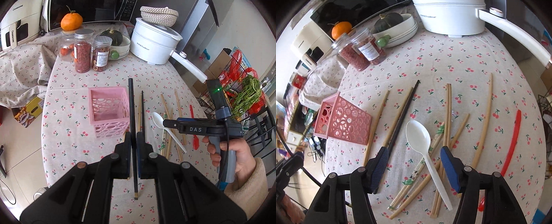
more remote of the white plastic spoon at [419, 137] and the surface at [456, 62]: surface at [456, 62]
closer to camera (the surface at [440, 182] vs the surface at [489, 115]): surface at [440, 182]
closer to viewer the surface at [375, 166] vs the surface at [339, 61]: surface at [375, 166]
the white plastic spoon at [419, 137] to the surface at [489, 115] straight line (centimetres): 12.4
the surface at [485, 140] vs the surface at [487, 74] closest: surface at [485, 140]
